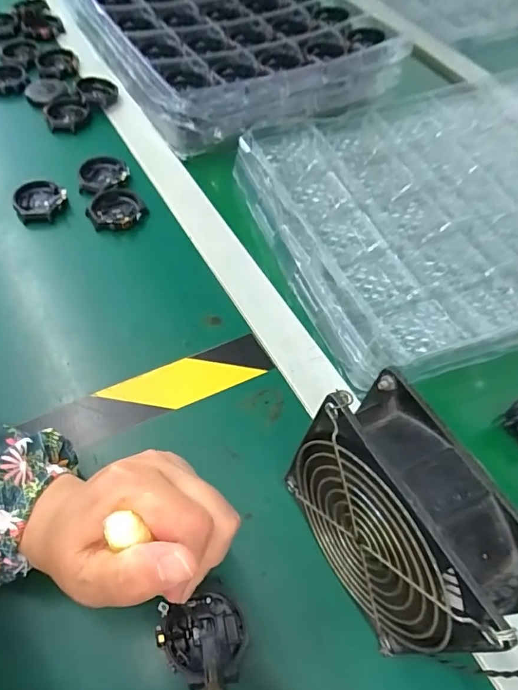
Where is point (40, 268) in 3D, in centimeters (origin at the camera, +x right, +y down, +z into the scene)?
(-20.4, -6.9, 41.5)

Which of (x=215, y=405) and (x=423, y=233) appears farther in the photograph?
(x=423, y=233)

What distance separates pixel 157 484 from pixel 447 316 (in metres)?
0.289

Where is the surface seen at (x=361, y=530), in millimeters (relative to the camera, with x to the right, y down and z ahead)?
(52, 96, 227)

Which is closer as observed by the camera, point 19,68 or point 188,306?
point 188,306

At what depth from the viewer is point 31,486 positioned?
8.51 inches

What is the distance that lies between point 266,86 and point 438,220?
249mm

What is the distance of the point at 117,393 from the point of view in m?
0.335

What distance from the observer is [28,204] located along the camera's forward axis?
0.452 m

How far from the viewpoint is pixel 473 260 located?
1.423 feet

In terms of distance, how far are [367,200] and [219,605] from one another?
14.99 inches

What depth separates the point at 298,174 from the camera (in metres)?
0.491

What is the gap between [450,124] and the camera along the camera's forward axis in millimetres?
564

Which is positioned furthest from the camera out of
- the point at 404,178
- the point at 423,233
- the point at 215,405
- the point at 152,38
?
the point at 152,38

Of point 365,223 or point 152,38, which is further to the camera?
point 152,38

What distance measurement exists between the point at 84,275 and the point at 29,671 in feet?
1.034

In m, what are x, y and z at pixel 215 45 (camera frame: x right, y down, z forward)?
(-0.059, -0.355, 0.608)

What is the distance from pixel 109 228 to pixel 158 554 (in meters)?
0.361

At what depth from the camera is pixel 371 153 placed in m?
0.517

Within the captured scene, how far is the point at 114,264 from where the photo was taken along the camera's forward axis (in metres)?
0.423

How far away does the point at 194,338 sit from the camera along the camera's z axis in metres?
0.373

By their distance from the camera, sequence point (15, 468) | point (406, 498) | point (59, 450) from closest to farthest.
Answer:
point (406, 498) < point (15, 468) < point (59, 450)

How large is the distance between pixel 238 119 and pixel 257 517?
1.415 feet
